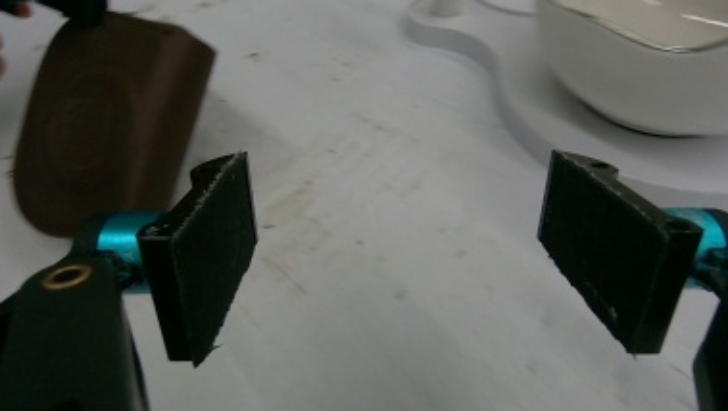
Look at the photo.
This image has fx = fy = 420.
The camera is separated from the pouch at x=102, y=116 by 7 in.
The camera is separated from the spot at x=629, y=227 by 3 in.
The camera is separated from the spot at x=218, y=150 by 10 in.
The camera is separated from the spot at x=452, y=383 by 6 in.
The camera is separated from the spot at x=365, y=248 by 7 in.
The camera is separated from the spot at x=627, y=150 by 8 in.
